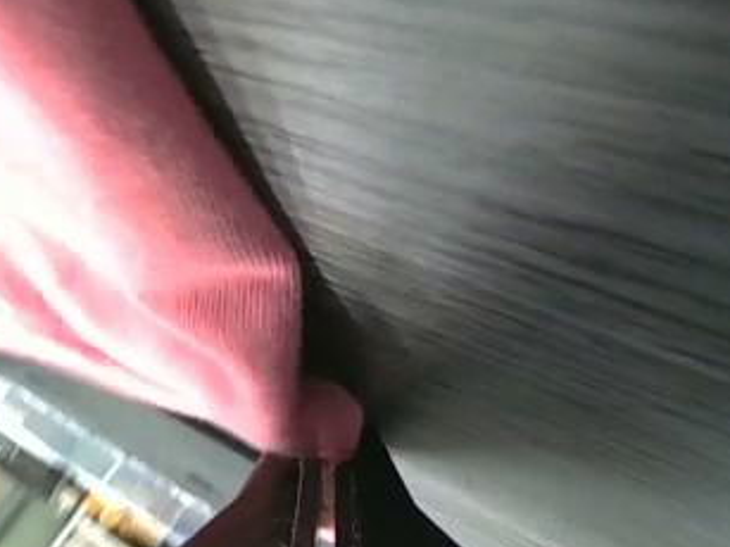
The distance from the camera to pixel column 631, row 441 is 3.7 inches.
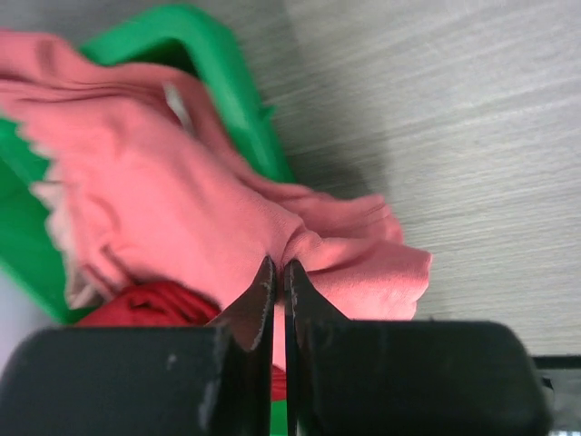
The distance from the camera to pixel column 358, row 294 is 5.9 inches.
